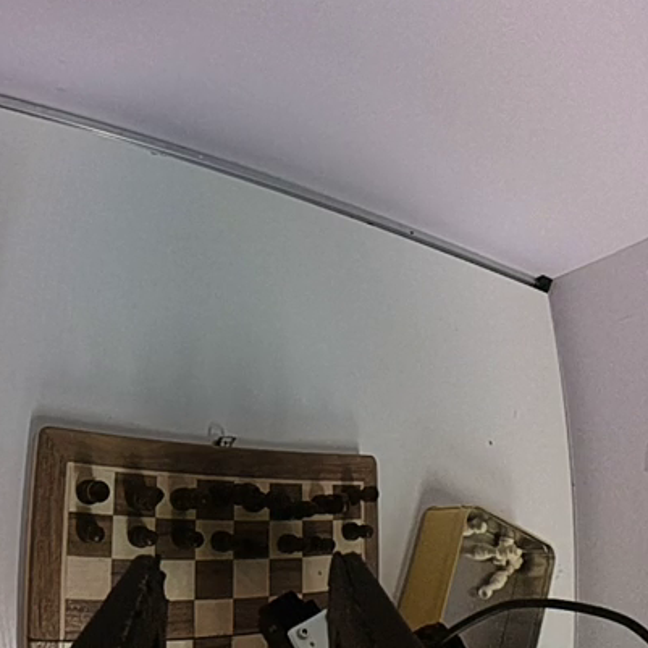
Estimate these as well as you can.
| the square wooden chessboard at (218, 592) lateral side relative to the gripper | left |
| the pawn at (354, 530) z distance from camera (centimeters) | 42 |
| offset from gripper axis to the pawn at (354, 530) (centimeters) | right: 8 / down: 27 |
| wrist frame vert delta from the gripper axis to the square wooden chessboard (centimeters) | down: 26 |
